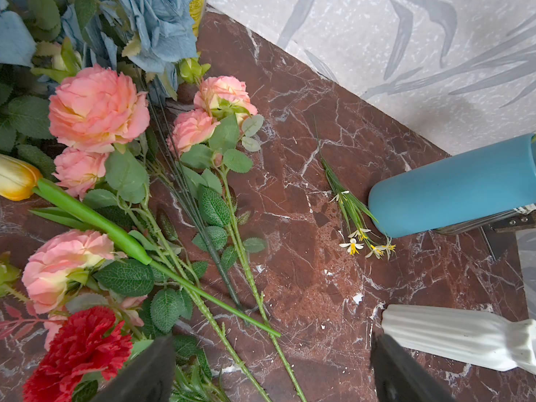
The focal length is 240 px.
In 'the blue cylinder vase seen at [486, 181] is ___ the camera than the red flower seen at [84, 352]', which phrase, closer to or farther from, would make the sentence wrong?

closer to

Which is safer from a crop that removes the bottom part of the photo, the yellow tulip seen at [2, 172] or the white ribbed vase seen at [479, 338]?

the yellow tulip

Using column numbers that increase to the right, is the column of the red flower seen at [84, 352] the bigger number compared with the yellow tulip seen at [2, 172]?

yes

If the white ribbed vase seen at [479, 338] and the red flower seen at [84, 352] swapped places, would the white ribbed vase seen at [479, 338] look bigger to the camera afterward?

yes

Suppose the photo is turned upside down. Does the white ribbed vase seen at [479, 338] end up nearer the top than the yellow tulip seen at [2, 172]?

yes

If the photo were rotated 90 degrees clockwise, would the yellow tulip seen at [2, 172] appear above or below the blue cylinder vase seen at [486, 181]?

above

